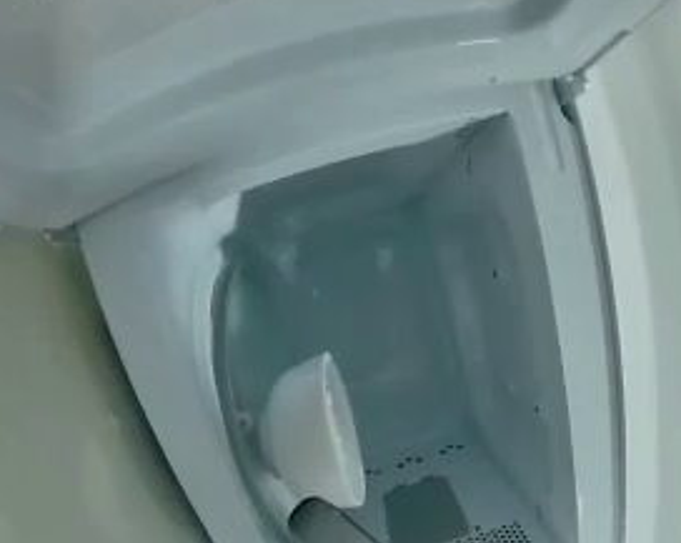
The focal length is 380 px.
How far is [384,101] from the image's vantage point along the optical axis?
150 mm

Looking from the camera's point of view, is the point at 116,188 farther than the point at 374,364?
No

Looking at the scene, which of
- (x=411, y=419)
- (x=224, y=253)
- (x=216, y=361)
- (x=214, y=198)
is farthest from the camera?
(x=411, y=419)

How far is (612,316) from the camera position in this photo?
0.530 feet

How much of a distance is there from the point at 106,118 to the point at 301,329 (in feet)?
1.10

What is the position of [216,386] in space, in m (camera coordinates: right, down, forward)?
(-0.067, 0.058, 0.190)

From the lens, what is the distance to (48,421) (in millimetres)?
128

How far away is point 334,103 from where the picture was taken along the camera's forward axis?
144 mm

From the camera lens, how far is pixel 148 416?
0.17m

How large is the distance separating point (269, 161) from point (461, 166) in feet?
0.44

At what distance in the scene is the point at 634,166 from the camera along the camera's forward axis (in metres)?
0.47

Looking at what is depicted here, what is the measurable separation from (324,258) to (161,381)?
0.28m

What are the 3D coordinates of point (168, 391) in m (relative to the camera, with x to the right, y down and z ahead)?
(-0.083, 0.053, 0.168)

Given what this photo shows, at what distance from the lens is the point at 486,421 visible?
1.217ft

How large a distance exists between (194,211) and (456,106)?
12.6cm

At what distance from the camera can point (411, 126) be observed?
0.17m

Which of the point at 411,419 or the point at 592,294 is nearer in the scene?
the point at 592,294

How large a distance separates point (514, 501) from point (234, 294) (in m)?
0.28

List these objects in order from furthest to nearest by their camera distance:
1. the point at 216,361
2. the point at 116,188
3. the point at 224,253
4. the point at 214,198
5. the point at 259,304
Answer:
1. the point at 259,304
2. the point at 224,253
3. the point at 216,361
4. the point at 214,198
5. the point at 116,188

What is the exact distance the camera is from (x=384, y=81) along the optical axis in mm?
136

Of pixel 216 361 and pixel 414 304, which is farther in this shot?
pixel 414 304

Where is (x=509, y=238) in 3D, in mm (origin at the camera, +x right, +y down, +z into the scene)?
(94, -22, 206)

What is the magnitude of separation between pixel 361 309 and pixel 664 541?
0.77m
